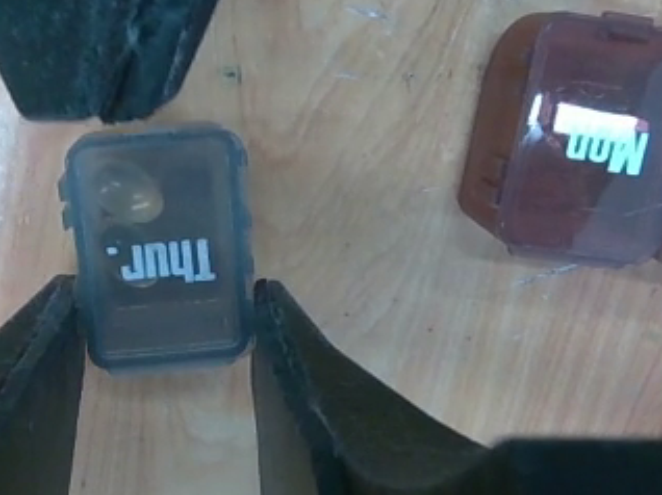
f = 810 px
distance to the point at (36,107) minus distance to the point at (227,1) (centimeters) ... -5.7
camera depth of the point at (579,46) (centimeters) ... 13.0
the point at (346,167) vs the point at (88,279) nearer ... point at (88,279)
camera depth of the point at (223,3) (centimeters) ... 13.9
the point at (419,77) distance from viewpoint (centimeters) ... 15.0
